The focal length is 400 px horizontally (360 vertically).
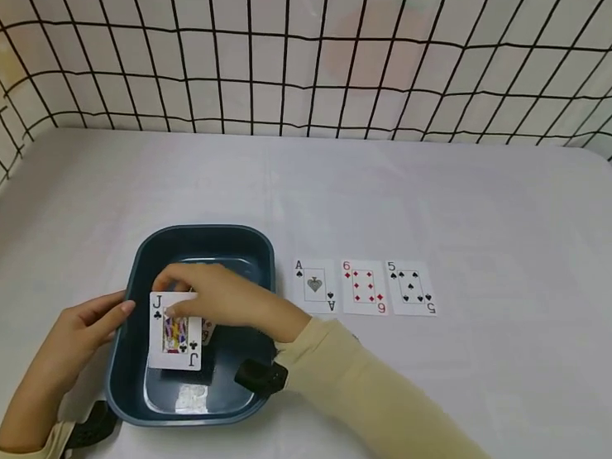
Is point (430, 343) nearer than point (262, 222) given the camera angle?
Yes

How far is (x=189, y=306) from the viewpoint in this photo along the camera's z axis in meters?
0.385

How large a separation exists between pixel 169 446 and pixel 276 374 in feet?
0.507

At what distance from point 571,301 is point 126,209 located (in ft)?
2.042

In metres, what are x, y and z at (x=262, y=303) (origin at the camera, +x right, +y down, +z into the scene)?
(-0.040, 0.075, 0.368)

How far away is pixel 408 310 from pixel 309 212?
0.679ft

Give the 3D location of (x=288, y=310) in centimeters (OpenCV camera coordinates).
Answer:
(-1.6, 8.2, 36.9)

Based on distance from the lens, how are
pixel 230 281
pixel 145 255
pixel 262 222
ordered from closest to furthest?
1. pixel 230 281
2. pixel 145 255
3. pixel 262 222

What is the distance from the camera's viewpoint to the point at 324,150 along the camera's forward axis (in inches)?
27.42

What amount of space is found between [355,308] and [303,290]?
0.070 meters

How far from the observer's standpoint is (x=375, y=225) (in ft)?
1.968

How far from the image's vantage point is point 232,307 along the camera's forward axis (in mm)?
367

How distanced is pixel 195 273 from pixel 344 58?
16.64 inches

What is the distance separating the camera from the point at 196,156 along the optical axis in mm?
659

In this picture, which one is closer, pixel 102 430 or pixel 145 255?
pixel 102 430

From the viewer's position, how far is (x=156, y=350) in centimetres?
41.5

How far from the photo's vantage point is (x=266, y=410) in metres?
0.444

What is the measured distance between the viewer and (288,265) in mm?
546

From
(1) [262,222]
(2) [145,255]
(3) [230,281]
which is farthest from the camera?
(1) [262,222]

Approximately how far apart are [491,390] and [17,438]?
46.7cm

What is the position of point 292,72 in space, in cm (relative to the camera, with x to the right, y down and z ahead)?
(-2.2, -27.1, 60.7)

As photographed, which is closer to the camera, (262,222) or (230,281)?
(230,281)

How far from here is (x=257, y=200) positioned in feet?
2.013
